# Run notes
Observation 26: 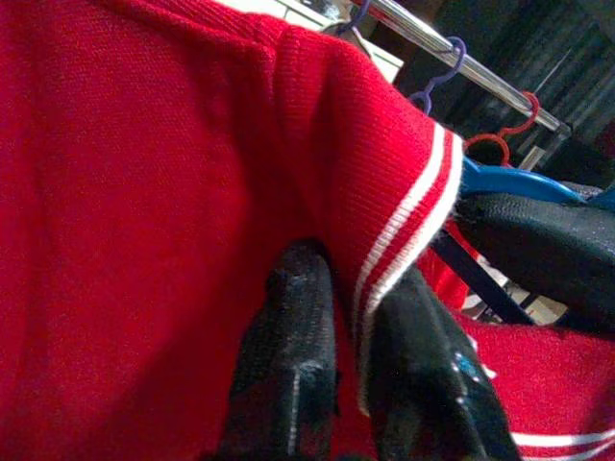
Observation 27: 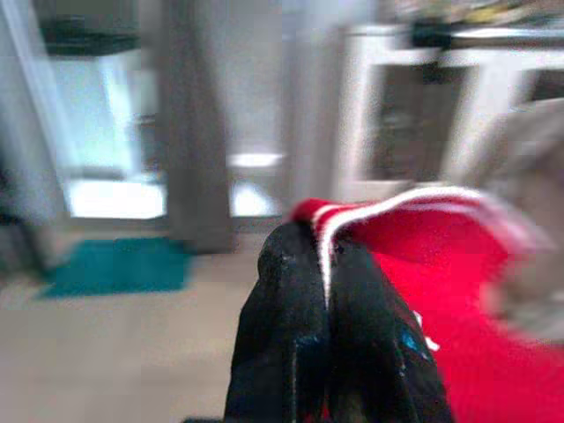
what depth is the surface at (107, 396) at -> 90.2 cm.
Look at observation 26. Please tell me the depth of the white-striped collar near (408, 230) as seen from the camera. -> 7.0 cm.
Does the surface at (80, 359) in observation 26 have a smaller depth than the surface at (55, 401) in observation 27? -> Yes.
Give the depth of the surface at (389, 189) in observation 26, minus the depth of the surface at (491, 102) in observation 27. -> -80.1 cm.
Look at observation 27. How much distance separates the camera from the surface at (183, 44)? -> 98.3 cm.
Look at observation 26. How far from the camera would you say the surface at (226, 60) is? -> 8.8 cm.
